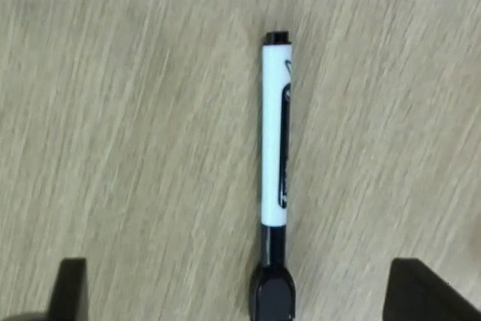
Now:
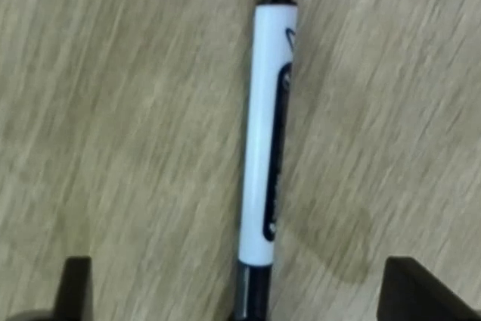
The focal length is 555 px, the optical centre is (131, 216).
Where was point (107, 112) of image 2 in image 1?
[161, 125]
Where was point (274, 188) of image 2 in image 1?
[284, 170]
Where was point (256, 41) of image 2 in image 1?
[265, 70]
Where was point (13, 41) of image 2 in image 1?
[93, 81]
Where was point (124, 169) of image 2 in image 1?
[175, 165]
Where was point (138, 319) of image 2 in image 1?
[191, 272]
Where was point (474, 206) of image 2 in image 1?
[426, 172]
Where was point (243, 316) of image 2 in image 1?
[267, 263]
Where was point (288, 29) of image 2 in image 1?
[286, 61]
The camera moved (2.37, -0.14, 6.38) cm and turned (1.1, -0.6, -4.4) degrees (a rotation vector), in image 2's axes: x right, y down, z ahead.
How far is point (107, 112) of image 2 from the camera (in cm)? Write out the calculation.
In image 1: (161, 125)
Lens distortion: small
Corrected for the turn = (161, 125) rotated by (-1.1, 0.6, 4.4) degrees = (173, 139)
Shift in x = 173 − 107 = 66 px
Pixels from centre = 173 − 131 = 42 px
Depth = (focal length × move right − pixels from centre × move ahead) / shift = (555 × 2.37 − 42 × 6.38) / 66 = (1315.35 − 267.96) / 66 = 1047.39 / 66 = 15.9 cm
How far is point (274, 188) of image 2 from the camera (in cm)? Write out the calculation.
In image 1: (284, 170)
Lens distortion: small
Corrected for the turn = (284, 170) rotated by (-1.1, 0.6, 4.4) degrees = (293, 193)
Shift in x = 293 − 274 = 19 px
Pixels from centre = 293 − 131 = 162 px
Depth = (focal length × move right − pixels from centre × move ahead) / shift = (555 × 2.37 − 162 × 6.38) / 19 = (1315.35 − 1033.56) / 19 = 281.79 / 19 = 14.8 cm
